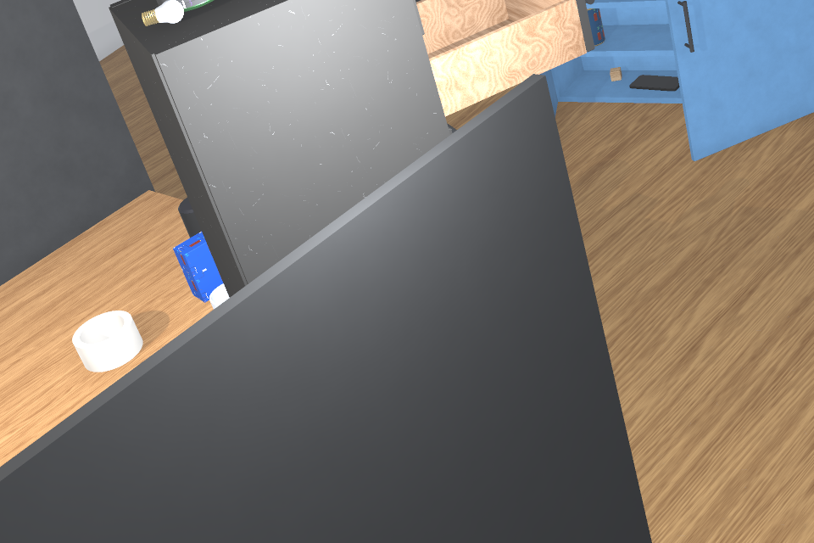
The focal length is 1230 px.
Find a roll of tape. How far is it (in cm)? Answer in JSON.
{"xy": [108, 341], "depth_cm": 195.3}
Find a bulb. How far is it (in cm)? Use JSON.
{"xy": [164, 13], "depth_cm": 143.4}
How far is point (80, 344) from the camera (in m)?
1.970
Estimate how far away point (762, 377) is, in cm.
249.2
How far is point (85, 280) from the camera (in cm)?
225.9
